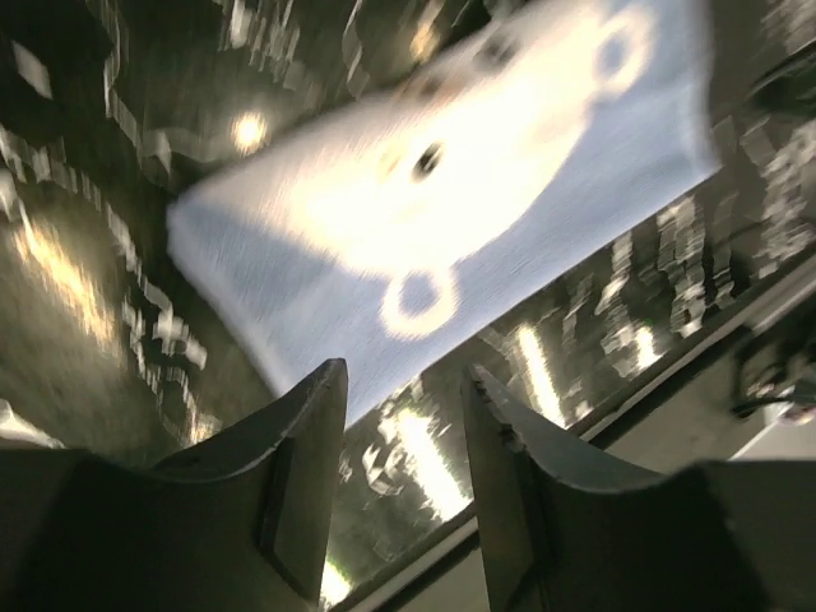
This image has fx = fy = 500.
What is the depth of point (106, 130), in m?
0.17
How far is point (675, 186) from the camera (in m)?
0.27
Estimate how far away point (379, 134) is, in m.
0.18
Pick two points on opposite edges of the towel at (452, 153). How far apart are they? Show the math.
True size ≈ 11.6 cm
Edge pixels: (403, 83), (544, 285)
Apparent size = sqrt((544 - 403)^2 + (285 - 83)^2) = 246 px
